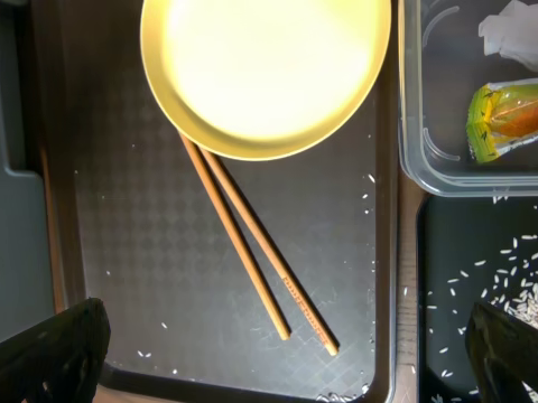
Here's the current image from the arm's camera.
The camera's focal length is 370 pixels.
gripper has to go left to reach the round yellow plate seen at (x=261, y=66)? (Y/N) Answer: Y
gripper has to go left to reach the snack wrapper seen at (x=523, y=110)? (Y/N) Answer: N
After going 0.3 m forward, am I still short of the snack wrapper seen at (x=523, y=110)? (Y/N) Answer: N
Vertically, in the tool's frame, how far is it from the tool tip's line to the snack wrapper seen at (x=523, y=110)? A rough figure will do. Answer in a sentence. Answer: From the hand camera's perspective, the snack wrapper seen at (x=523, y=110) is offset from the gripper centerline by 0.03 m up.
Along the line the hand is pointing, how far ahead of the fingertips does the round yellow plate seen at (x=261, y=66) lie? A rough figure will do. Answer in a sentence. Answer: In the pointing direction, the distance still to close between the jaws and the round yellow plate seen at (x=261, y=66) is 0.22 m.
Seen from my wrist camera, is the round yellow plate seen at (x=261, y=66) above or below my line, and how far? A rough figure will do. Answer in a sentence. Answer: In the wrist camera image, the vertical offset of the round yellow plate seen at (x=261, y=66) from the gripper's pointing line is 0.05 m up.
